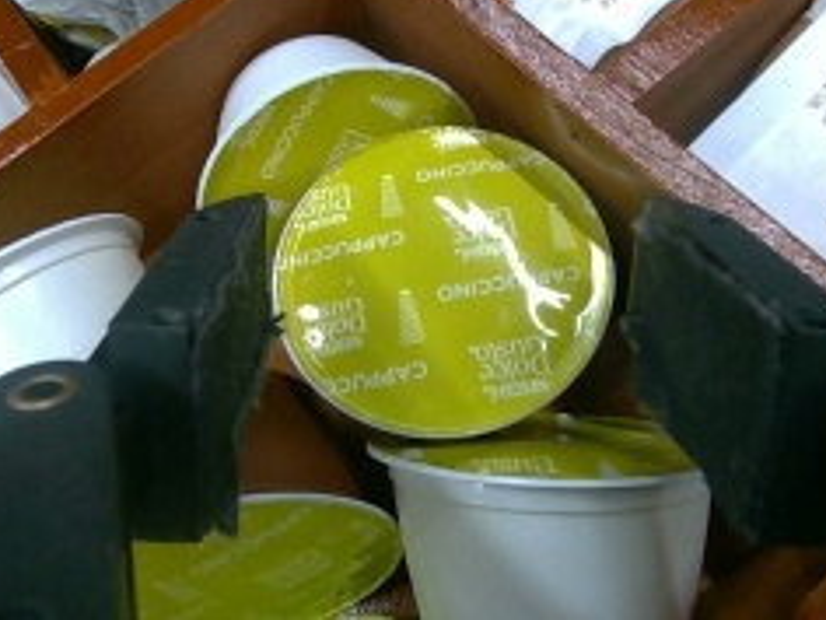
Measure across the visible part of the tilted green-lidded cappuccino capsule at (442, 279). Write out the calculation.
Physical size ~ 4.7 cm
Edge pixels: (442, 127), (442, 439)
Size in the image = 439 - 127 = 312 px
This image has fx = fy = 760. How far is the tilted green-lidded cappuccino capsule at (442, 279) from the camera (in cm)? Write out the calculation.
Depth = focal length * physical size / size in the image = 760 * 4.7 / 312 = 11.4 cm
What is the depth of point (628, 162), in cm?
10.9
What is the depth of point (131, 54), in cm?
13.3
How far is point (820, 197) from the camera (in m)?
0.111
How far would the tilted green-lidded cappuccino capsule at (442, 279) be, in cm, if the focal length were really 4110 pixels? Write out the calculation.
Depth = focal length * physical size / size in the image = 4110 * 4.7 / 312 = 61.9 cm
